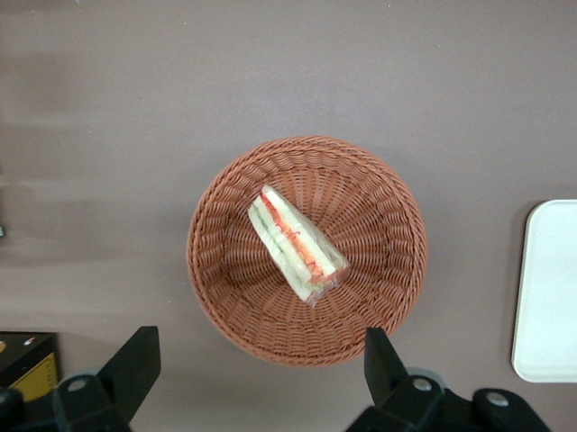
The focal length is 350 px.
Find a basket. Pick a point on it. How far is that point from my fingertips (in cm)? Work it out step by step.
Where the fingertips would meet: pixel (265, 332), depth ≈ 16.3 cm
Basket: pixel (353, 197), depth ≈ 45.5 cm
Forward = object depth - fingertip depth = 45.5 - 16.3 = 29.2 cm
Right of the fingertips ≈ 9.4 cm
Down from the fingertips ≈ -8.3 cm
Total distance = √(forward² + right² + down²) = √(29.2² + 9.4² + (-8.3)²) = 31.8 cm
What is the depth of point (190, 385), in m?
0.52
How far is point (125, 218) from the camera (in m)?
0.48
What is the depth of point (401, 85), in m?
0.44
